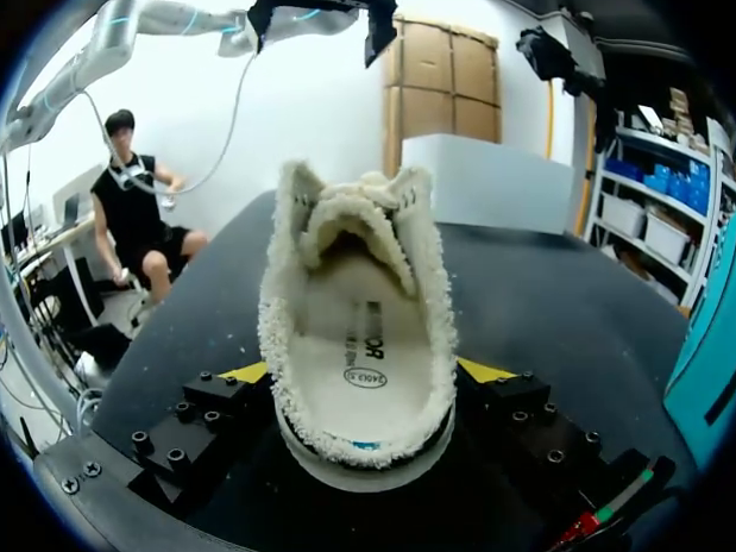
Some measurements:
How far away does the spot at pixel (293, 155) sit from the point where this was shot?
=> about 1.39m
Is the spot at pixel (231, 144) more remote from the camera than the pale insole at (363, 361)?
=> yes
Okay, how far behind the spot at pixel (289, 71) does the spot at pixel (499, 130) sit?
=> about 0.23m
